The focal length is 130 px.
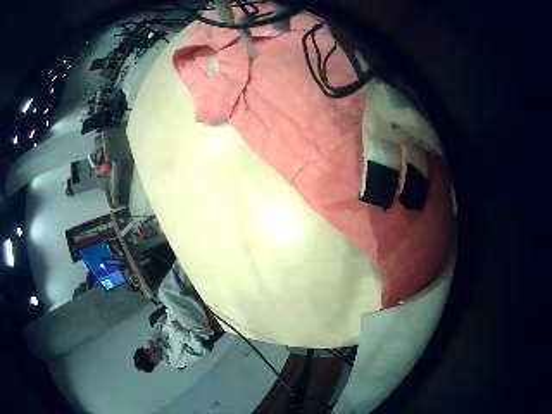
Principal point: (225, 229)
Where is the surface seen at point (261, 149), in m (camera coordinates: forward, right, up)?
(0.101, 0.031, 0.071)

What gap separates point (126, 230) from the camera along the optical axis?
0.802 m

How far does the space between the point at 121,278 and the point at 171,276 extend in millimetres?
1237

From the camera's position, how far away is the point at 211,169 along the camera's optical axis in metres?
0.163

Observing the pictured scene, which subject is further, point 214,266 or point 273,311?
point 214,266

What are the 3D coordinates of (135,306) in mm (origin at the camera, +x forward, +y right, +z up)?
(1681, -1521, -1295)

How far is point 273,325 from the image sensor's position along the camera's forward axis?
196 millimetres

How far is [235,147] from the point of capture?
0.131 metres

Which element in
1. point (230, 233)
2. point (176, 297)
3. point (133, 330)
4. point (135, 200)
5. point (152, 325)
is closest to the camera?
point (230, 233)

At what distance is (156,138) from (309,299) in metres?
0.392

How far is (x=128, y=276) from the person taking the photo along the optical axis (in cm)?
151.2

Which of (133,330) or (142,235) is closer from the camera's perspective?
(133,330)

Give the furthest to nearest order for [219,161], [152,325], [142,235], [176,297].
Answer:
[142,235]
[152,325]
[176,297]
[219,161]

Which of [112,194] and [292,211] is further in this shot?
[112,194]

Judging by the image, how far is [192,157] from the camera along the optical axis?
0.576 ft

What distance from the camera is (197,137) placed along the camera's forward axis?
0.156 m

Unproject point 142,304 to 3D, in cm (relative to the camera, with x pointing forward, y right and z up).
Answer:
(173.4, -140.2, -126.3)

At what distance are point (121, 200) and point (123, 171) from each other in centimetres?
117.8

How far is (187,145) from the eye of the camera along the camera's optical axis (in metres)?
0.173

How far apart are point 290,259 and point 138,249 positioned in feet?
3.523

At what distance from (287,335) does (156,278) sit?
6.191 ft

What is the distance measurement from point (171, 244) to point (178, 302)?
0.720 metres

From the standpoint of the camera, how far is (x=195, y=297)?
3.047 ft
